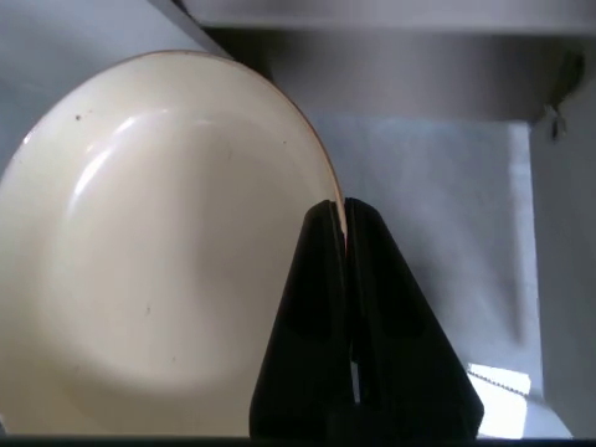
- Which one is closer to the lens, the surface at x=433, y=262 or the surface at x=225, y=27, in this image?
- the surface at x=225, y=27
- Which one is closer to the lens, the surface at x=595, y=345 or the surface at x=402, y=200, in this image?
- the surface at x=595, y=345
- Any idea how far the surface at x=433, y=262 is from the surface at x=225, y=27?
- about 20.5 in
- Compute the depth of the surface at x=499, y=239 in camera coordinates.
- about 27.7 in
